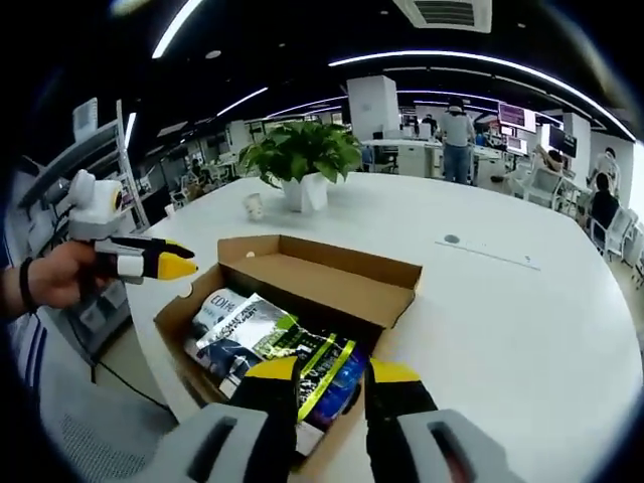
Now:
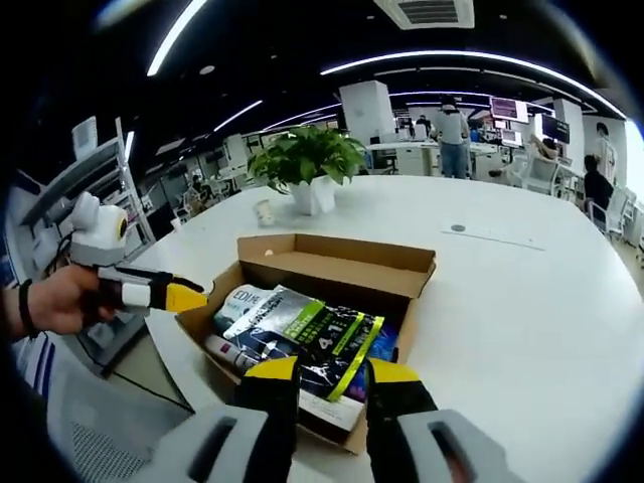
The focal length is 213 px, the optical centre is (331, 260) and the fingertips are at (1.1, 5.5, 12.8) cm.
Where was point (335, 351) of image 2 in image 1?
[302, 373]
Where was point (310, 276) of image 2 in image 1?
[284, 289]
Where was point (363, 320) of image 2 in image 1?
[334, 343]
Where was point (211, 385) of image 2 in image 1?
[190, 392]
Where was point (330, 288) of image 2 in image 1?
[304, 303]
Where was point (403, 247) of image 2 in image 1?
[389, 259]
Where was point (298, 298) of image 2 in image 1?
[272, 310]
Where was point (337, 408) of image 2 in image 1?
[297, 432]
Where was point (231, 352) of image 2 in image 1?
[205, 360]
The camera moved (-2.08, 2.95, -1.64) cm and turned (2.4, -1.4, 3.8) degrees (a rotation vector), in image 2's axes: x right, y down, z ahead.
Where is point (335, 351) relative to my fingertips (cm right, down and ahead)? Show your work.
Same point in image 1: (302, 373)
Lens distortion: too large to triangulate
Depth: about 19.5 cm
Right of the camera: about 0.4 cm
Down from the camera: about 8.8 cm
From the fingertips = (right, down, depth) - fingertips = (0.4, 8.8, 19.5) - (1.1, 5.5, 12.8) = (-0.7, 3.3, 6.7) cm
Is that point where the fingertips would close? no
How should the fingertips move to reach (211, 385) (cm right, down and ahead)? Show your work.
Same point in image 1: (190, 392)
Lens distortion: too large to triangulate
Depth: about 23.4 cm
Right of the camera: about -17.4 cm
Down from the camera: about 18.2 cm
From the fingertips = (right, down, depth) - fingertips = (-17.4, 18.2, 23.4) - (1.1, 5.5, 12.8) = (-18.5, 12.7, 10.6) cm
Is that point where the fingertips would close? no
